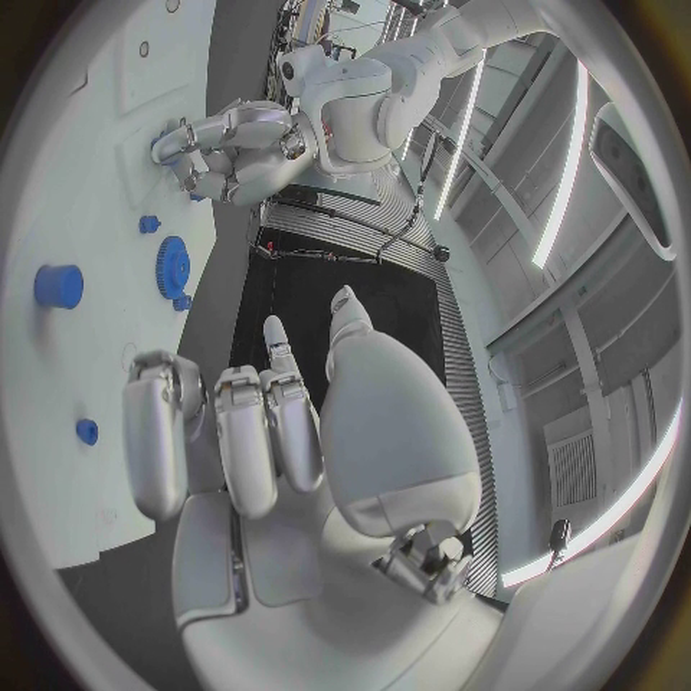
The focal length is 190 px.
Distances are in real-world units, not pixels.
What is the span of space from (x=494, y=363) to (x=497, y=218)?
2.066 meters

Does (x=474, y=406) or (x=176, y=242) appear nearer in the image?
(x=176, y=242)

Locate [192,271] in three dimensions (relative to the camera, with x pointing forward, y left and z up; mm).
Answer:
(239, 225, 91)

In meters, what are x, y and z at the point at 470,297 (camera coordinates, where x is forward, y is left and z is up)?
(1.902, -1.497, 0.440)

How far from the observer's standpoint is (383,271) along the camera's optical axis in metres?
1.204

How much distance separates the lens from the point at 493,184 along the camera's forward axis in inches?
67.31

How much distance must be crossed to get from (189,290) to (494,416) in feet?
6.795

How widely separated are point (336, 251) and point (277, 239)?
334 millimetres

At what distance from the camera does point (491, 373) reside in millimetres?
1546

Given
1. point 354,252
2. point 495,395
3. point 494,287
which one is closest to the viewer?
point 354,252

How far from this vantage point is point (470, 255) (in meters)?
2.369

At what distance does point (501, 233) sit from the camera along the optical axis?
7.100 ft

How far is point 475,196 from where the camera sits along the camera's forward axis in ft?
8.121

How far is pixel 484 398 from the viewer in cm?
140.8

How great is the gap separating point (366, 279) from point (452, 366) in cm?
83.7

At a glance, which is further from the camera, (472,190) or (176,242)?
(472,190)

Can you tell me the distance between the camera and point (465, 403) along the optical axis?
4.036 feet

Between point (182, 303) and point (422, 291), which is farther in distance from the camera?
point (422, 291)

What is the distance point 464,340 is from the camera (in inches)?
57.81

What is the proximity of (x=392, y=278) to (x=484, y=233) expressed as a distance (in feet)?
8.536

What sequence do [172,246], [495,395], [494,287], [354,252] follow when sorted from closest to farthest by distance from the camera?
[172,246] < [354,252] < [495,395] < [494,287]

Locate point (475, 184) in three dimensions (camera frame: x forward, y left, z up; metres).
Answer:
(2.414, -2.351, 2.211)

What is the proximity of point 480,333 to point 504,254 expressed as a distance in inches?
57.27
